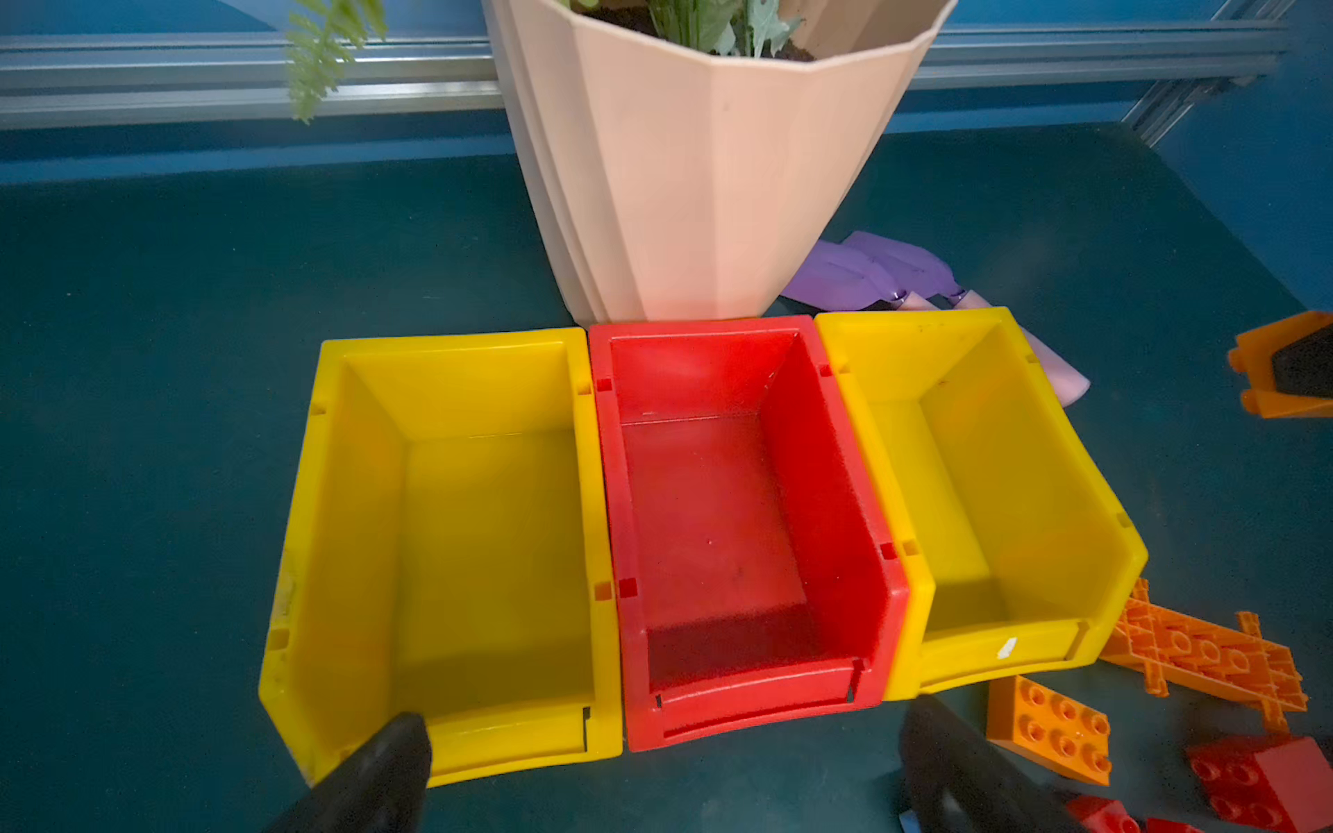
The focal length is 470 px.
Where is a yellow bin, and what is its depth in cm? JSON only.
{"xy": [446, 609], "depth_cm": 24.1}
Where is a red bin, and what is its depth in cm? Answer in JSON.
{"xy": [761, 582], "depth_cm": 26.4}
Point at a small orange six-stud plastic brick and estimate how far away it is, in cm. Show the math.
Position in the image: (1038, 724)
Edges: (1036, 762), (1066, 697)
Size in pixels = √((1066 - 1036)² + (762 - 697)²) = 72 px
Actual size ≈ 3.4 cm
Depth = focal length × actual size / size in pixels = 470 × 3.4 / 72 = 22.2 cm
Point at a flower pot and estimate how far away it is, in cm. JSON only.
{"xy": [691, 160], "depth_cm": 17.7}
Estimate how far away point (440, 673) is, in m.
0.229
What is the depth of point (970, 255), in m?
0.403
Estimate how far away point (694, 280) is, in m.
0.233
